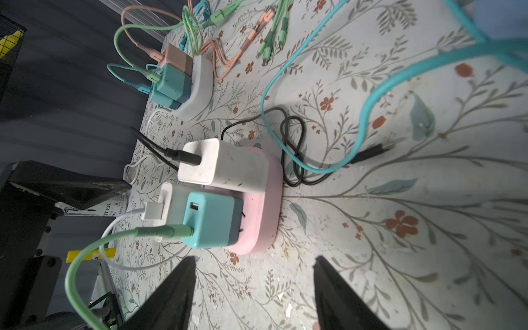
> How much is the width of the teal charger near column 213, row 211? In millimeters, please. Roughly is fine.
48 mm
